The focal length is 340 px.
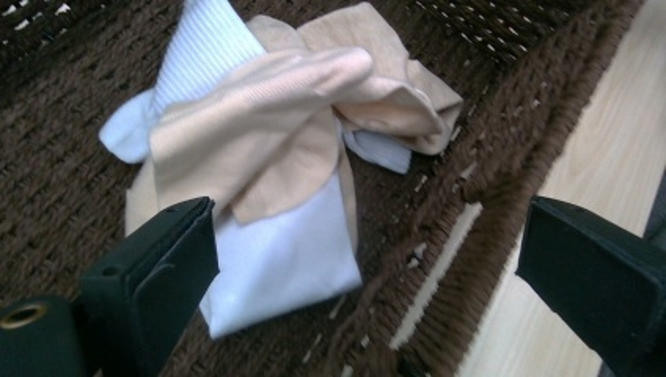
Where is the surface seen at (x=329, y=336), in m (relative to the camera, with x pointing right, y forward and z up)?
(-0.002, 0.195, -0.085)

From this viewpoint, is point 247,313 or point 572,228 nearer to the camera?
point 572,228

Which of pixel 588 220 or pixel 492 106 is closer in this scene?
pixel 588 220

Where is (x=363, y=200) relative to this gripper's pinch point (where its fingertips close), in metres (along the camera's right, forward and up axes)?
(0.010, 0.107, 0.000)

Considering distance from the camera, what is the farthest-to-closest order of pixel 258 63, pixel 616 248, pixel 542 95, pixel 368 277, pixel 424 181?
pixel 424 181 → pixel 368 277 → pixel 258 63 → pixel 542 95 → pixel 616 248

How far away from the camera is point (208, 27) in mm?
185

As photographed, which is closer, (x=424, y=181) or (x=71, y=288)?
(x=71, y=288)

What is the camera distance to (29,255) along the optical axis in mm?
178

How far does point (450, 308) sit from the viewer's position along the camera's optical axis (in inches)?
4.44

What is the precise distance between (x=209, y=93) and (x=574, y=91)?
0.567 feet

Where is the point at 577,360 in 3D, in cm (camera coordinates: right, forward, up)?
(16.4, 22.8, -11.6)

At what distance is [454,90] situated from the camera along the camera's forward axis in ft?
0.831

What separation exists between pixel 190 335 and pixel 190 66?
14.5 cm

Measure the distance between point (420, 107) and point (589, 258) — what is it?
11.9 centimetres

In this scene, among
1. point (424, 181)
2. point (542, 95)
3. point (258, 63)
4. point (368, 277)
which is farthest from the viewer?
point (424, 181)

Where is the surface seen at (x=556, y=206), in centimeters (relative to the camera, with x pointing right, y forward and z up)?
(5.4, 8.2, -0.4)

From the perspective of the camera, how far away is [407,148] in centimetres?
22.0

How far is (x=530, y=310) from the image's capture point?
0.231 m

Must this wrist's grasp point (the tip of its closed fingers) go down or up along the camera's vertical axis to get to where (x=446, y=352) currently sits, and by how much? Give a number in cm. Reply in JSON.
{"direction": "down", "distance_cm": 4.1}

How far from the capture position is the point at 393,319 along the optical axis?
140 mm

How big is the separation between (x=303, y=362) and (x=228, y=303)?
0.055 meters

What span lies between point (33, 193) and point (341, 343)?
0.605ft

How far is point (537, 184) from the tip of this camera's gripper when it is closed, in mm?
66

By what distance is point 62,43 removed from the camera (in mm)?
210

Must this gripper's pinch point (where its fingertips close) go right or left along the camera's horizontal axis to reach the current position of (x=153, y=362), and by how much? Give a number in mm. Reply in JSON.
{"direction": "left", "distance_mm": 43}

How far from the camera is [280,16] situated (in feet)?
0.803

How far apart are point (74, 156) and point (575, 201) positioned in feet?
1.128
